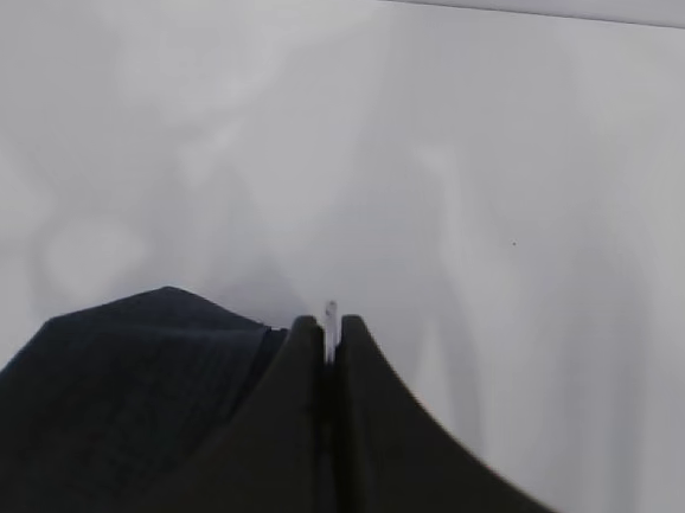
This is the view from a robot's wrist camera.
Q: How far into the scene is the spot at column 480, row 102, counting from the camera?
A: About 32.2 cm
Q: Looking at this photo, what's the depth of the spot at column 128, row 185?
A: About 32.7 cm
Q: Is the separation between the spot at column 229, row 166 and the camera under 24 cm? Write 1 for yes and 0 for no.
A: 0
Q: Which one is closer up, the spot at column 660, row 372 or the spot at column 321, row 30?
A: The spot at column 660, row 372
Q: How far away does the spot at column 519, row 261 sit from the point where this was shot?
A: About 29.9 cm
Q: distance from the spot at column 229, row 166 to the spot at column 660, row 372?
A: About 24.2 cm
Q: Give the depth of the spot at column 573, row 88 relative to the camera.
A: About 32.0 cm
